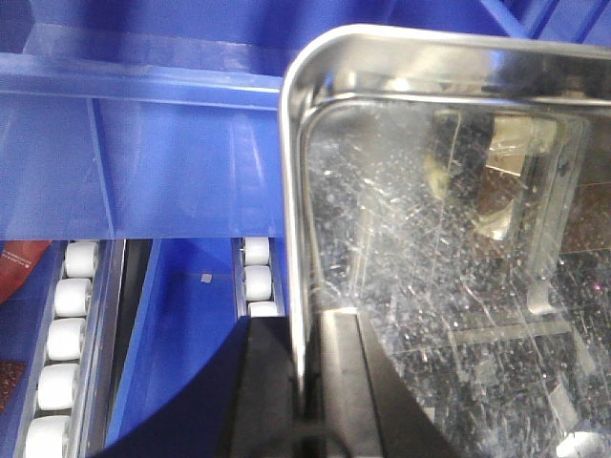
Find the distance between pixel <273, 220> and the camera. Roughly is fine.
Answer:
404 mm
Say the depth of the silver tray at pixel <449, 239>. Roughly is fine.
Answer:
154 mm
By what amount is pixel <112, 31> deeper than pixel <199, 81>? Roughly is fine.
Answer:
294 mm
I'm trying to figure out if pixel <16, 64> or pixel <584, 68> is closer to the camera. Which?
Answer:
pixel <584, 68>
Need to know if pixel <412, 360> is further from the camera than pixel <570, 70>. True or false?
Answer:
false
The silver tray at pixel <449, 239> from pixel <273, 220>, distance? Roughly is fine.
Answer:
259 mm
